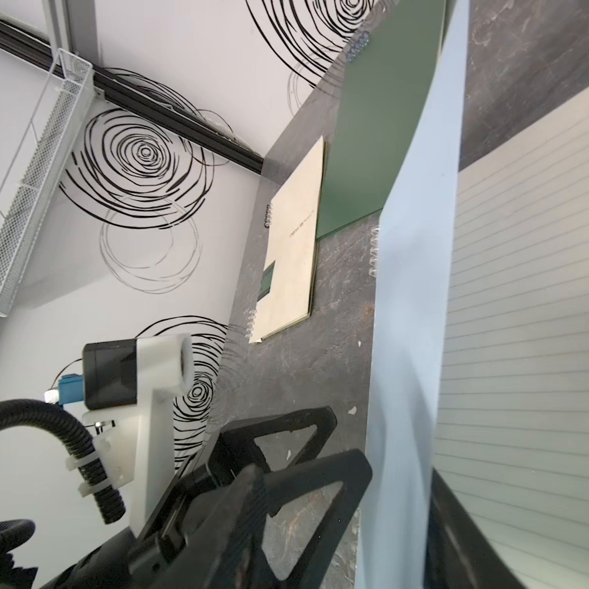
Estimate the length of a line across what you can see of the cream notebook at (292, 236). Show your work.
True span ≈ 26.6 cm
Opposite edges: (278, 331), (305, 156)
Apparent span = √((305 − 278)² + (331 − 156)²) = 177 px
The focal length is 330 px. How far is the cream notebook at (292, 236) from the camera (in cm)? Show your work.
Distance from the camera = focal length × true span ÷ apparent span = 330 × 26.6 ÷ 177 = 49.6 cm
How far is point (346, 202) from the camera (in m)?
0.38
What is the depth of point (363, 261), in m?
0.33
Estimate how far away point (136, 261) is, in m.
0.69
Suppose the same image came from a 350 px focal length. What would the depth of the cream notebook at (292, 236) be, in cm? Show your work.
Distance from the camera = focal length × true span ÷ apparent span = 350 × 26.6 ÷ 177 = 52.6 cm
